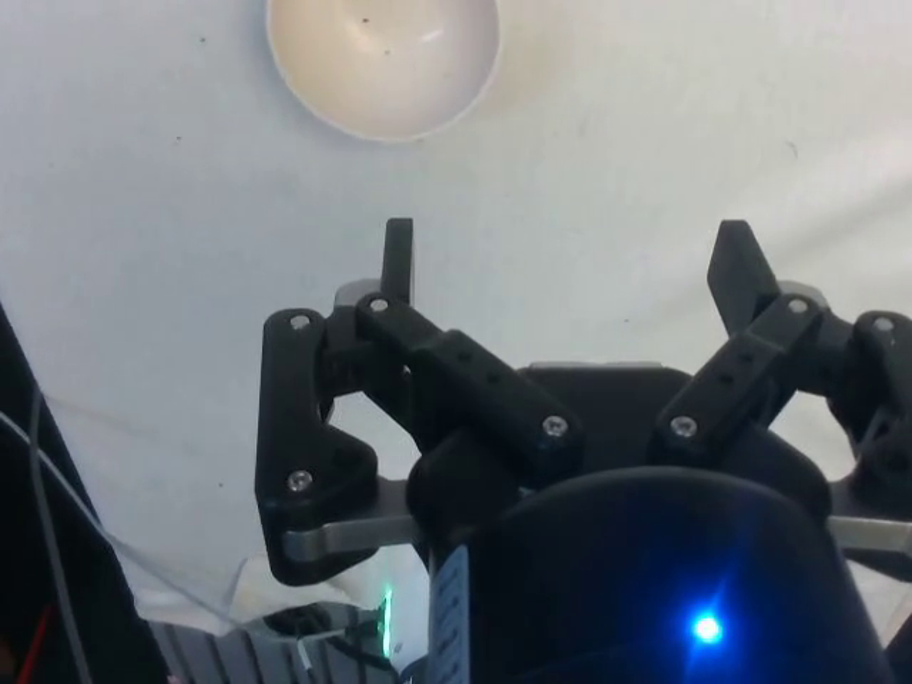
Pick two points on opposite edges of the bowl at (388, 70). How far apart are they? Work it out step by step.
Real size ≈ 11.1 cm
Edge pixels: (281, 71), (493, 71)
Size in the image = 493 - 281 = 212 px
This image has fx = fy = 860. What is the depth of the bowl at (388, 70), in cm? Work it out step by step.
Distance = focal length × real size / size in the image = 860 × 11.1 / 212 = 45.0 cm
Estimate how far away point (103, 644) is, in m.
0.998
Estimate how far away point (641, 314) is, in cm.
63.7
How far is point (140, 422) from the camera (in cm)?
73.0
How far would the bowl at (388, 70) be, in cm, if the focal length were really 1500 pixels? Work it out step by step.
Distance = focal length × real size / size in the image = 1500 × 11.1 / 212 = 78.5 cm
